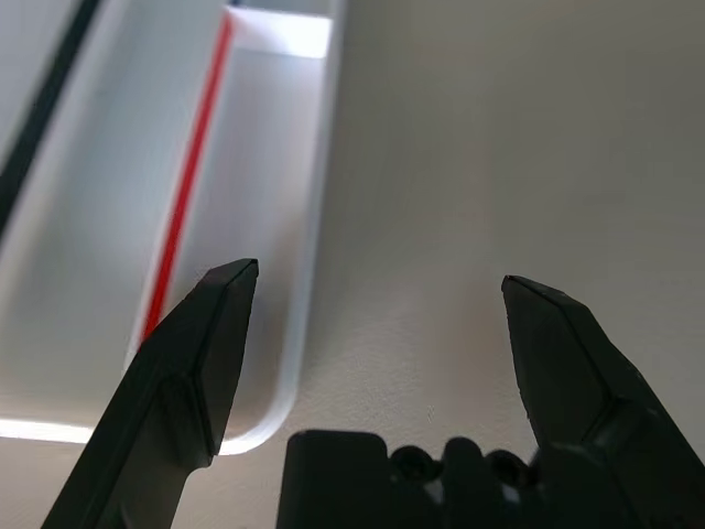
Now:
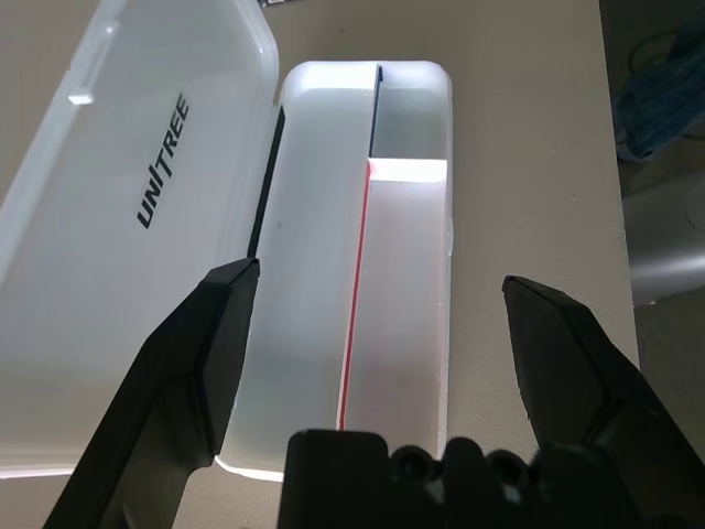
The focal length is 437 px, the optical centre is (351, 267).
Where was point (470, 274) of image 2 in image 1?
hidden
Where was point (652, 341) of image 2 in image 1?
hidden
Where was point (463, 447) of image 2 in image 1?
on the gripper
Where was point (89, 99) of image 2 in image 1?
out of view
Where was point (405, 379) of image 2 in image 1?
hidden
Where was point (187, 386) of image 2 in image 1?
on the gripper
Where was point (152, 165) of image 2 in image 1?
out of view
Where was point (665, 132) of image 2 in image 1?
out of view
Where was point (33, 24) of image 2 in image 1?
out of view
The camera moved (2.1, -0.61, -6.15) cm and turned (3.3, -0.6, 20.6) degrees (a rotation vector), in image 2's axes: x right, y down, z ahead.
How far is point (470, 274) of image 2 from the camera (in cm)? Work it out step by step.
Match in image 1: hidden, so can't triangulate
Estimated depth ~ 18.5 cm
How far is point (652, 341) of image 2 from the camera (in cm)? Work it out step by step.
Match in image 1: hidden, so can't triangulate
Estimated depth ~ 77.8 cm
